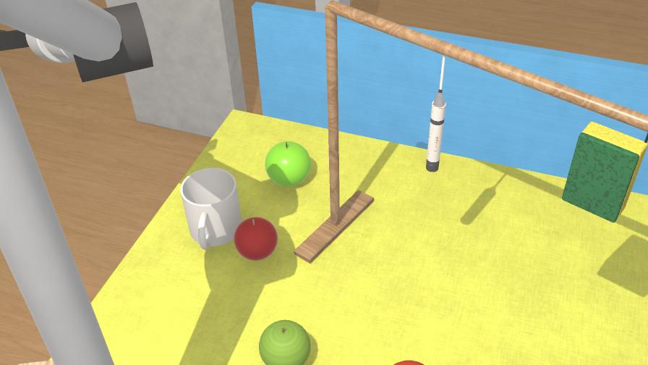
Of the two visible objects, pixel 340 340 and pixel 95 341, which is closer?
pixel 95 341

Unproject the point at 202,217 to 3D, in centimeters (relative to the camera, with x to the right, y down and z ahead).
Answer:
(-17.2, 5.0, 100.1)

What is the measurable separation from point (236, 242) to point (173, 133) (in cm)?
162.0

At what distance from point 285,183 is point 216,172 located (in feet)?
0.38

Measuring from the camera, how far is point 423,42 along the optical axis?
2.491ft

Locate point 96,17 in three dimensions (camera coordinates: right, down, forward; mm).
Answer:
(-186, -134, 579)

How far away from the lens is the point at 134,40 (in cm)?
62.6

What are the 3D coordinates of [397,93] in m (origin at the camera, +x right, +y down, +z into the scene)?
(0.138, -0.168, 1.330)

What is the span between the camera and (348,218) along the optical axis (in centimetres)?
108.0

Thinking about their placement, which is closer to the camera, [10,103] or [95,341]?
[10,103]

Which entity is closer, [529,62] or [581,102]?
[581,102]

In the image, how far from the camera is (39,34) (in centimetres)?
53.2

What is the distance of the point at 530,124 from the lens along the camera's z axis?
4.180 feet

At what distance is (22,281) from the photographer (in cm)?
54.7

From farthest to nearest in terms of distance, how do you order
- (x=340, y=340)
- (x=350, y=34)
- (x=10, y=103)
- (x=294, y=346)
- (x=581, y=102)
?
(x=350, y=34) > (x=340, y=340) > (x=294, y=346) > (x=581, y=102) > (x=10, y=103)

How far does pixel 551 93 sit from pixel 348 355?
429 mm

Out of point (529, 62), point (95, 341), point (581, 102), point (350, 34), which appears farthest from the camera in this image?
point (350, 34)

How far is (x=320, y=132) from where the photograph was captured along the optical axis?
125.2 centimetres

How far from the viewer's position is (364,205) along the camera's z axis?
110.0cm

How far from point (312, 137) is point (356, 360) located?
45.5 centimetres

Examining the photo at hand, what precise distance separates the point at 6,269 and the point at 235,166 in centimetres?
125.0

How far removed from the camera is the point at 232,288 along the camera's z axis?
100.2 centimetres

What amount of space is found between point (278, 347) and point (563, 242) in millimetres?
462
